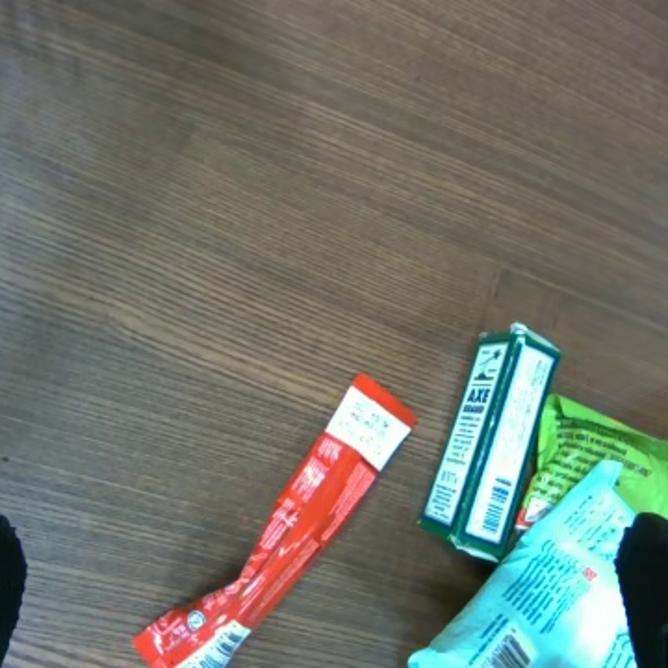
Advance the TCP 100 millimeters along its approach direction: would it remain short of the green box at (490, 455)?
yes
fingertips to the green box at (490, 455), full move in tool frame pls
right 70 millimeters / down 84 millimeters / forward 134 millimeters
